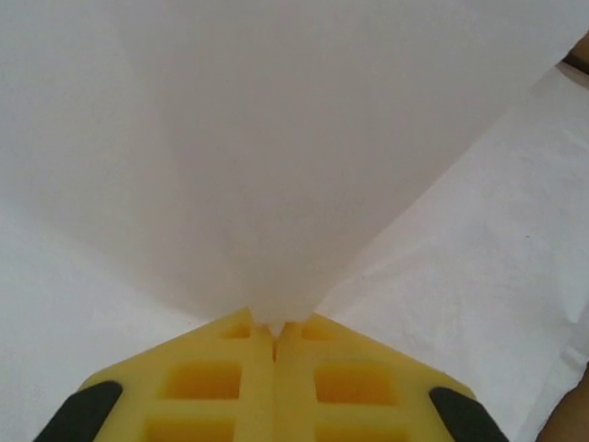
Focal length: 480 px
Q: If the end effector travels 5 centimetres straight along where it's pointed, does it stop short of the white napkin located at [274, 76]?
a) No b) Yes
A: a) No
Q: Report the horizontal and vertical correction that brings the gripper in line with the white napkin located at [274, 76].
a) 0.1 centimetres left and 4.1 centimetres down b) 0.1 centimetres left and 4.1 centimetres up
A: b) 0.1 centimetres left and 4.1 centimetres up
